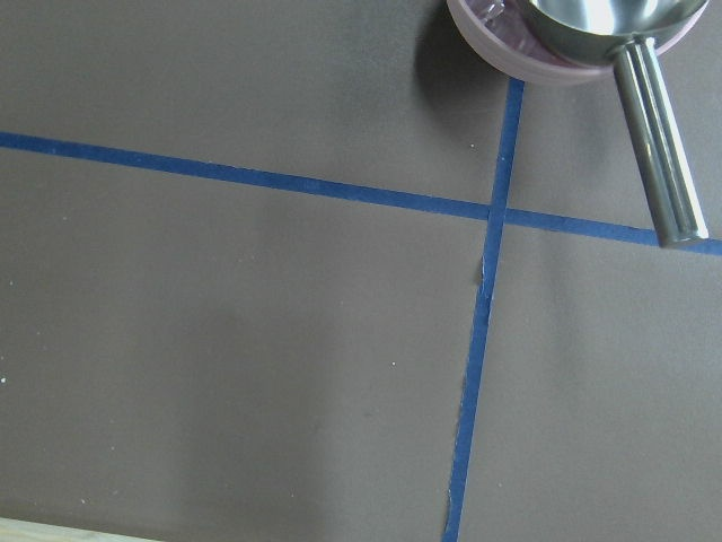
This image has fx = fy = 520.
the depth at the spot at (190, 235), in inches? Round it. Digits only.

13

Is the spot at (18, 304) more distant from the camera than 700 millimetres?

No.

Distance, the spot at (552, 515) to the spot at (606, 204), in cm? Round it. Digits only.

20

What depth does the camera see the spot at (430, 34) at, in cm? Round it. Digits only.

34

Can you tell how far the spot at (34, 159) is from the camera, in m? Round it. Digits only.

0.34

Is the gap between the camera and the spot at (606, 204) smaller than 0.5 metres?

Yes.

